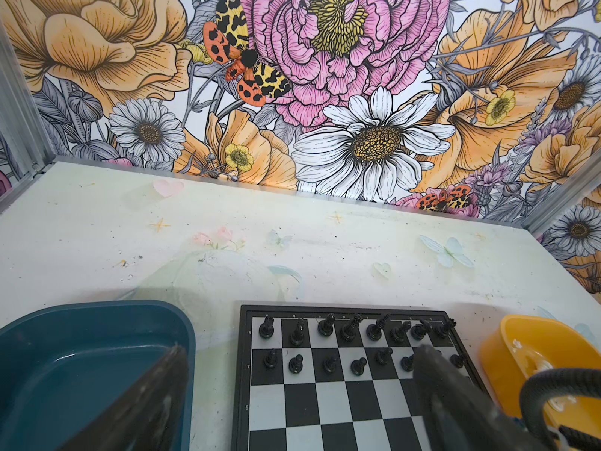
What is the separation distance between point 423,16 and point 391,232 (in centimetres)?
36.2

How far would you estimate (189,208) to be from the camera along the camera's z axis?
0.46 metres

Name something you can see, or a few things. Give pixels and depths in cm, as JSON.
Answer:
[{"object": "teal tray", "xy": [49, 371], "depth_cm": 25.3}]

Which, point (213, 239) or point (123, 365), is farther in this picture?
point (213, 239)

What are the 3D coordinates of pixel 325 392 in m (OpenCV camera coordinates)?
(0.027, 0.172, 0.285)

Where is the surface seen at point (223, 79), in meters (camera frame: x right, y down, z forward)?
(-0.133, -0.236, 0.431)

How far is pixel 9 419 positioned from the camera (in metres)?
0.23

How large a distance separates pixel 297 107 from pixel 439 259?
1.328 feet

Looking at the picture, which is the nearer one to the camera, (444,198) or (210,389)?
(210,389)

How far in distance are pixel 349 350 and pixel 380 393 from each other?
2.09 inches

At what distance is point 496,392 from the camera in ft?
1.09

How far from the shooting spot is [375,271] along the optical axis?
0.46 meters

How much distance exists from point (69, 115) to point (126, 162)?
0.358 ft

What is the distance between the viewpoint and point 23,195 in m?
0.39

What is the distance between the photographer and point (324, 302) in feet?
1.28

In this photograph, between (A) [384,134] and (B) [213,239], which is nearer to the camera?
(B) [213,239]

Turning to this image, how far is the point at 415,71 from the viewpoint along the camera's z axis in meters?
0.45

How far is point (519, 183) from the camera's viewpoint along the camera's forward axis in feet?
2.13
